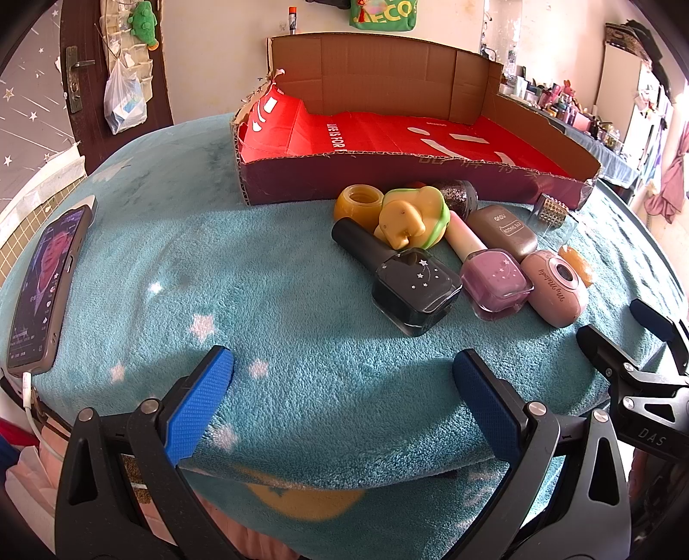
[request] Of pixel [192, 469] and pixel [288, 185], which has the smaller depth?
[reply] Pixel [192, 469].
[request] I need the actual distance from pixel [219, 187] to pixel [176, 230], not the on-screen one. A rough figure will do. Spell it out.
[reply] Sixty millimetres.
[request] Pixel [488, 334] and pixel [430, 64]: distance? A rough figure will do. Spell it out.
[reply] Four hundred three millimetres.
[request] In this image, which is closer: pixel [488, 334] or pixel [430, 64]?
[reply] Pixel [488, 334].
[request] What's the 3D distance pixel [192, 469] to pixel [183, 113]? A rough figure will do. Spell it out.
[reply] One thousand six hundred twenty-four millimetres.
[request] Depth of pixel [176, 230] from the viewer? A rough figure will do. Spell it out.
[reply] One hundred sixty-six millimetres.
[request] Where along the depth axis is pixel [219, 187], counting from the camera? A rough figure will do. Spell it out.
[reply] Two hundred five millimetres.
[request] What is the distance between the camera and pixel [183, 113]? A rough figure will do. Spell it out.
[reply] One thousand eighty millimetres.
